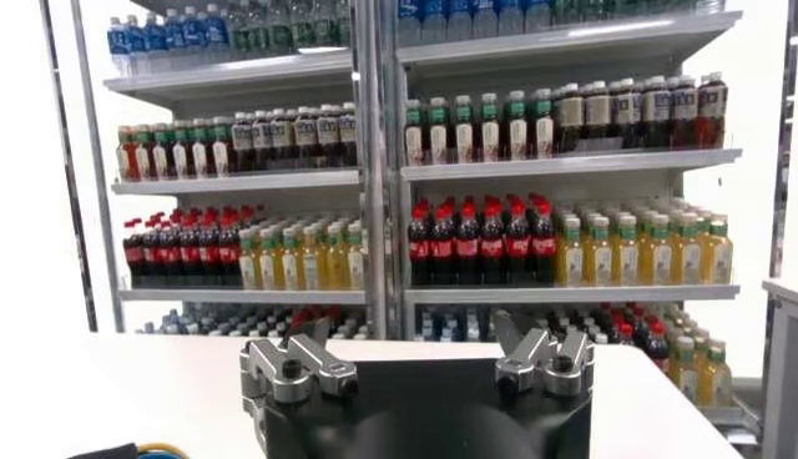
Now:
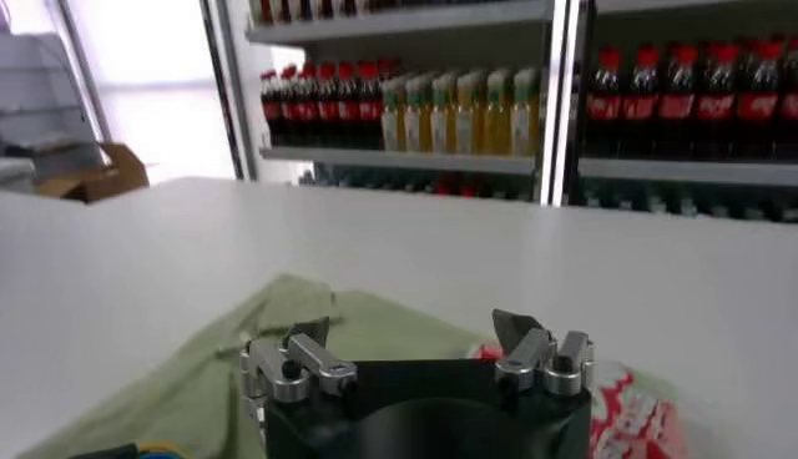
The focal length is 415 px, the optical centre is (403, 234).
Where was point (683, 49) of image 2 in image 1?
[465, 206]
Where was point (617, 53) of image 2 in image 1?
[422, 209]
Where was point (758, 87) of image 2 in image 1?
[514, 233]
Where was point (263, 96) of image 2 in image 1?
[126, 241]
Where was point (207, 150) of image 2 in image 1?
[66, 288]
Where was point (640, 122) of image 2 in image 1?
[444, 260]
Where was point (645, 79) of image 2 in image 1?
[442, 227]
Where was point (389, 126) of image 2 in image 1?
[247, 267]
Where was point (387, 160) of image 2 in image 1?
[246, 296]
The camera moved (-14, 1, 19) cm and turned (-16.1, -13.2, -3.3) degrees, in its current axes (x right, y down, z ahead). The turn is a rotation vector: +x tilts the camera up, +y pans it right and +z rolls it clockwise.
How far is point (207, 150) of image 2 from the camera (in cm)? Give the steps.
Match in image 1: (66, 288)
Lens distortion: small
With the camera's turn undone = (66, 288) rotated by (16.1, 13.2, 3.3) degrees = (201, 156)
Disparity in x = 201 - 207 = -6 px, too small to triangulate
Estimated depth ~ 240.6 cm
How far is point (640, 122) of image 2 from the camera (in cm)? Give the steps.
Match in image 1: (444, 260)
Lens distortion: small
With the camera's turn undone = (444, 260) rotated by (16.1, 13.2, 3.3) degrees = (549, 145)
Disparity in x = 549 - 640 = -91 px
Pixels from centre = 549 - 403 = 146 px
Depth = (focal length * move right - pixels from centre * move ahead) / disparity = (415 * (-14) - 146 * 19) / (-91) = (-5810 - 2774) / (-91) = -8584 / (-91) = 94.3 cm
